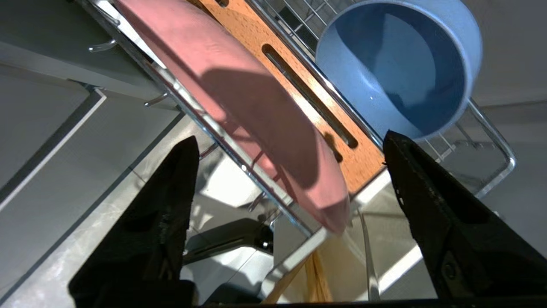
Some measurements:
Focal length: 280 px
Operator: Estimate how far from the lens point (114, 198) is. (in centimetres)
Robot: It's about 86 centimetres away.
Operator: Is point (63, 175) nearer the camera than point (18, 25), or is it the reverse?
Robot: It looks like point (18, 25) is nearer.
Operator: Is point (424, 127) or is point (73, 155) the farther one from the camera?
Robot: Point (73, 155) sits farther back.
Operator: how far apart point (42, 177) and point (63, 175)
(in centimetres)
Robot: That's roughly 6 centimetres.
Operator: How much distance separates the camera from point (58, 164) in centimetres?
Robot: Close to 46 centimetres.
